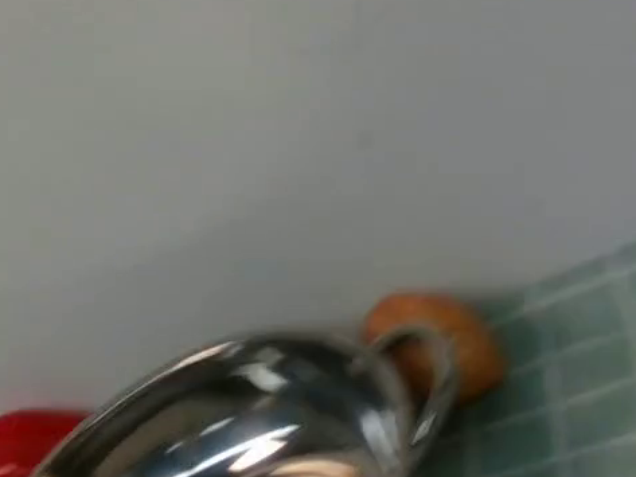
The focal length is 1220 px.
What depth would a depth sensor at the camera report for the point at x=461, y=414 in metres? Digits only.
0.665

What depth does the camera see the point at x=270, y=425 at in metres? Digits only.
0.694

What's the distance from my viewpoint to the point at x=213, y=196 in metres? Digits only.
0.701

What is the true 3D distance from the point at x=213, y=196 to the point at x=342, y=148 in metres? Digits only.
0.081

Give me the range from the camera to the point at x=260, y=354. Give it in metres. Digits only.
0.682

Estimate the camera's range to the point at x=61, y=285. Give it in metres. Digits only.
0.746

